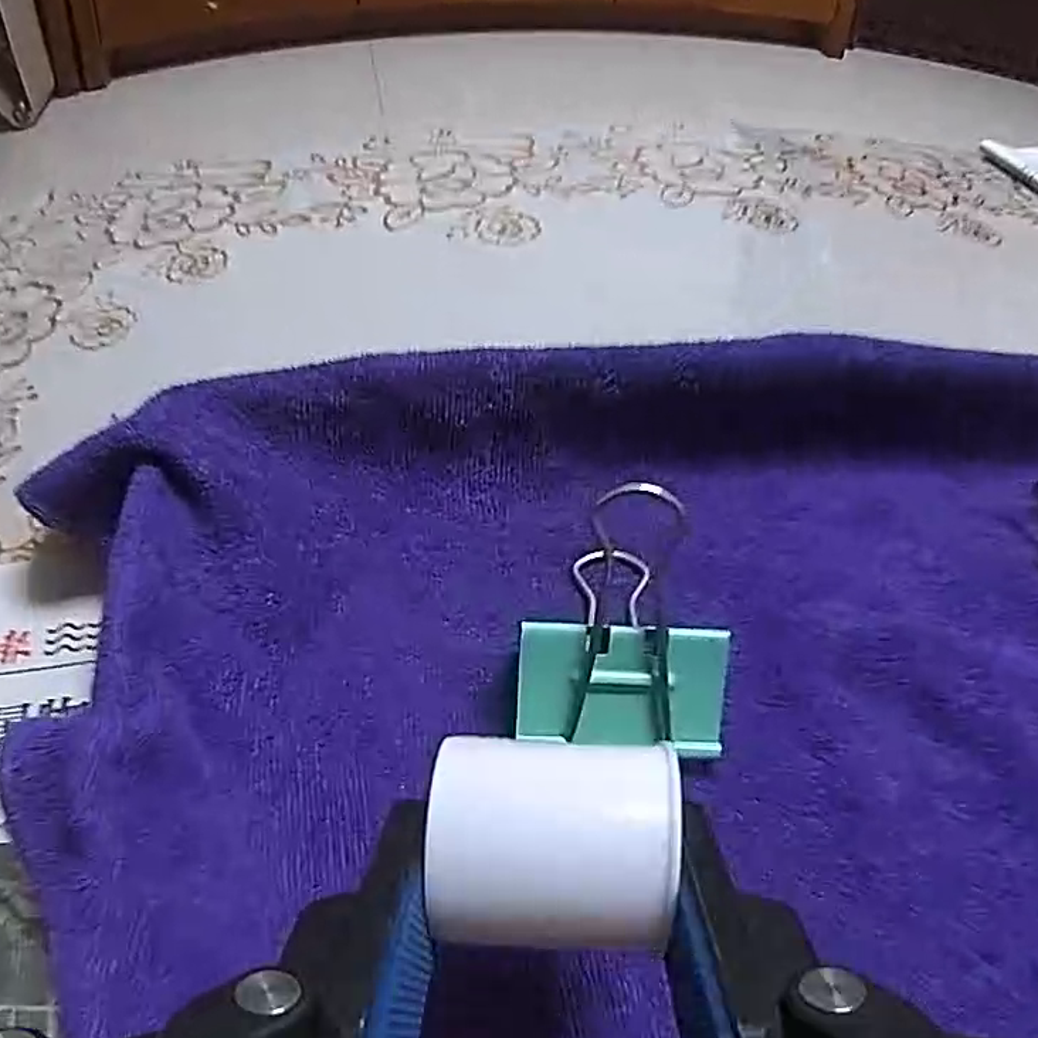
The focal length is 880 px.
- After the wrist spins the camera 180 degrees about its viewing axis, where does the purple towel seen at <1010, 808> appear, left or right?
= left
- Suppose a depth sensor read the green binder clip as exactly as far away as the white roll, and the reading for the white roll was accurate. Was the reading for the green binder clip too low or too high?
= too low
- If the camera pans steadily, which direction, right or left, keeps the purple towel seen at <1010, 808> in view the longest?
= right
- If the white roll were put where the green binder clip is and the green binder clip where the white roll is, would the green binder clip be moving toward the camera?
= yes
